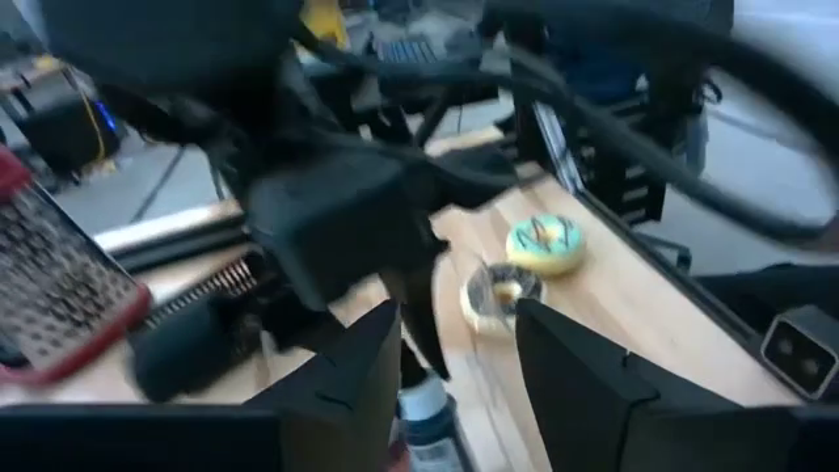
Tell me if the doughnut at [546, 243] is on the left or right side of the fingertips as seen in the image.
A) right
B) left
A)
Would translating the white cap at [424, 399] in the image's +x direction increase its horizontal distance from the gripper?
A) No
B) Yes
A)
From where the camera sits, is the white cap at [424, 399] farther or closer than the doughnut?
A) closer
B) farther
A)
